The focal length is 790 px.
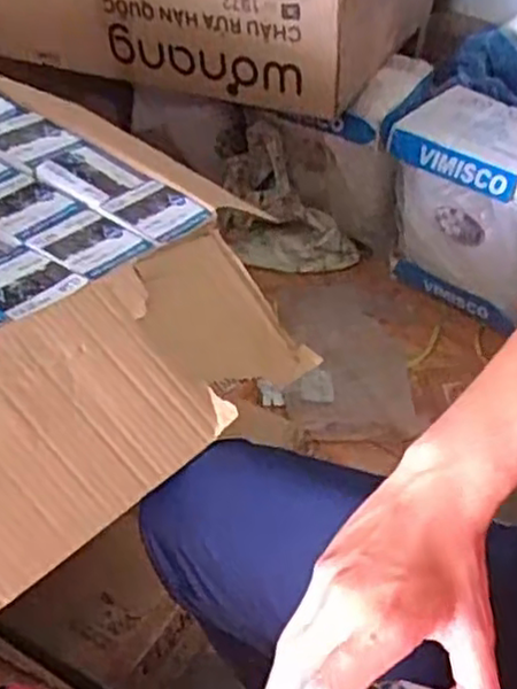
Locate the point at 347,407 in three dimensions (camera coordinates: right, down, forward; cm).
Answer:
(16.1, 11.4, 141.2)

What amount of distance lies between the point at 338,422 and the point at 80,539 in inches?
33.93

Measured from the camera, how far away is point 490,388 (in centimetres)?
43.7

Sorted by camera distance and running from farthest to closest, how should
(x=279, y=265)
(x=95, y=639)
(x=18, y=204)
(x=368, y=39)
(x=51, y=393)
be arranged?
1. (x=279, y=265)
2. (x=368, y=39)
3. (x=95, y=639)
4. (x=18, y=204)
5. (x=51, y=393)

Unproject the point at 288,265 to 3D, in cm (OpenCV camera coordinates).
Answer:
(6.9, -17.0, 175.7)

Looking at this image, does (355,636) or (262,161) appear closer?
(355,636)

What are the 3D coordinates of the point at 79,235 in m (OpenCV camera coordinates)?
(-0.168, -0.101, 0.775)

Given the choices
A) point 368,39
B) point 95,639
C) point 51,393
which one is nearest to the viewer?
point 51,393

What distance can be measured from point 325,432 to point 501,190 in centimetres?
53.4

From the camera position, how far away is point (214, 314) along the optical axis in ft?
2.54

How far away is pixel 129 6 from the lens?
158.7cm

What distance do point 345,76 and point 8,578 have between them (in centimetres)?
124.6

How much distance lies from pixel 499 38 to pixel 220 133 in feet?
2.39

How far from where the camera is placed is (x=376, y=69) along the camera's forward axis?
1.64 meters

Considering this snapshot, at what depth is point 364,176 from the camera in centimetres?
168.7

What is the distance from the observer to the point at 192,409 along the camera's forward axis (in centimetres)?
68.5

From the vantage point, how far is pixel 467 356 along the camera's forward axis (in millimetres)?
1579

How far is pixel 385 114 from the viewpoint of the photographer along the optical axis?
1618 millimetres

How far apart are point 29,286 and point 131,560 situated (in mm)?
390

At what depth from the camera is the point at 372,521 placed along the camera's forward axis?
1.361ft

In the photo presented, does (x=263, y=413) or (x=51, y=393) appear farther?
(x=263, y=413)

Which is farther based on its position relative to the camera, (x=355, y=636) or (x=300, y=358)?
(x=300, y=358)

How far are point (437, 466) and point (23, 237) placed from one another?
49.3 centimetres
